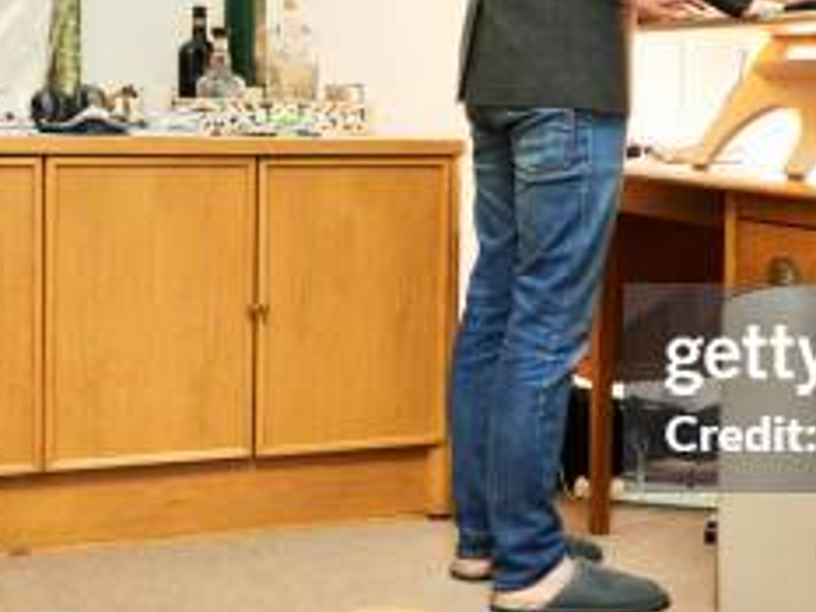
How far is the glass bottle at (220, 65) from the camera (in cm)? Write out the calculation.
Endpoints: (220, 29), (220, 100)
Real size ≈ 14.9 cm
Size in pixels = 100 - 29 = 71 px
Focal length ≈ 1500 px
Distance from the camera = focal length × real size / size in pixels = 1500 × 14.9 / 71 = 314.8 cm
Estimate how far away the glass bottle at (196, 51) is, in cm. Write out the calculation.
Endpoints: (201, 4), (185, 98)
Real size ≈ 20.4 cm
Size in pixels = √((201 - 185)² + (98 - 4)²) = 95 px
Distance from the camera = focal length × real size / size in pixels = 1500 × 20.4 / 95 = 322.1 cm
